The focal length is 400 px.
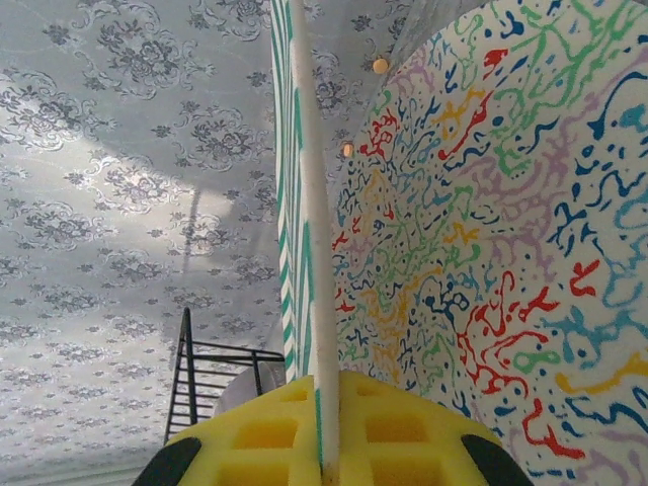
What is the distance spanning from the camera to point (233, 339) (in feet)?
1.872

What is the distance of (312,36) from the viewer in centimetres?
28.8

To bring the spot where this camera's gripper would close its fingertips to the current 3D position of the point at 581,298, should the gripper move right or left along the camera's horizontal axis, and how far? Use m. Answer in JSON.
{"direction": "right", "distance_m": 0.092}

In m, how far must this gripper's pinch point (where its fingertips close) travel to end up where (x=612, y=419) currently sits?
0.104

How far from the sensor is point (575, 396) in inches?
5.59

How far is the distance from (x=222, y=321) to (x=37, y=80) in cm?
34.3

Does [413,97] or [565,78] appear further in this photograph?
[413,97]

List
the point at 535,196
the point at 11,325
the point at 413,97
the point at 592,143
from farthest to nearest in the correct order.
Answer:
1. the point at 11,325
2. the point at 413,97
3. the point at 535,196
4. the point at 592,143

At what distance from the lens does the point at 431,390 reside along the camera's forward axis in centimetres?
21.4

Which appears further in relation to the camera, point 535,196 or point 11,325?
point 11,325

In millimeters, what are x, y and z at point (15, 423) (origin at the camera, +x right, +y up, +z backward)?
(-481, -280, -608)

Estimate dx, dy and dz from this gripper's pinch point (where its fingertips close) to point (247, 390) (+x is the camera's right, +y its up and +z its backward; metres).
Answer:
(-0.065, -0.086, -0.232)

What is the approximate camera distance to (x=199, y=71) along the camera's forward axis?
289mm

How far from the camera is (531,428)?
0.158m

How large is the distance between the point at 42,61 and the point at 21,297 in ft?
0.887

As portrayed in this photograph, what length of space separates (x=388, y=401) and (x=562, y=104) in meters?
0.140

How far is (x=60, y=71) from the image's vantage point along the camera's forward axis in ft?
0.879

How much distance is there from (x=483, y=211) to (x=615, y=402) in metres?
0.092

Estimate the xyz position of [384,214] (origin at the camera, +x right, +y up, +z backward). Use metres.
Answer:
(0.040, 0.020, -0.268)

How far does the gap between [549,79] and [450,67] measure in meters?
0.062

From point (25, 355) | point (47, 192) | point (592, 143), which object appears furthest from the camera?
point (25, 355)

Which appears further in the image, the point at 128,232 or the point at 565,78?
the point at 128,232

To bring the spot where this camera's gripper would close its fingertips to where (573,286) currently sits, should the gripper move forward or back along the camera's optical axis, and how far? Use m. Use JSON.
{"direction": "forward", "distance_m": 0.051}

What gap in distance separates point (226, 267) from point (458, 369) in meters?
0.315

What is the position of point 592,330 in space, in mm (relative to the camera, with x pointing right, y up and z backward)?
(94, -31, -137)

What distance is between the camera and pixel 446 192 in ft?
0.695

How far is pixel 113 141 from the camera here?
0.313m
